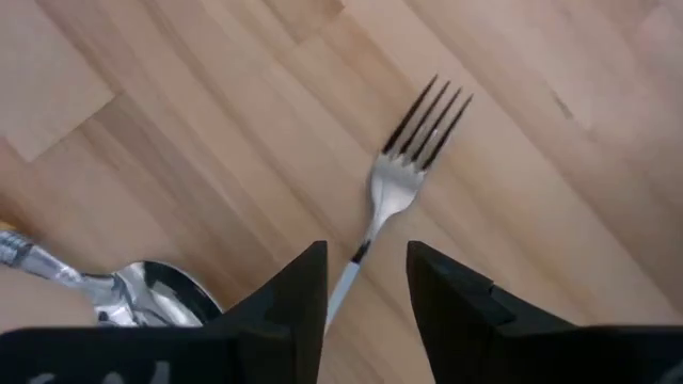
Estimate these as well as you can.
Wrist camera up/down from the tool axis toward the fork at (403, 161) = up
Hand cam up/down from the gripper axis for the silver utensil at (143, 297) = down
left/right shift for the fork at (403, 161) (cm) = right 1.7
the silver utensil at (143, 297) lateral position vs fingertips (cm) = left 8.0
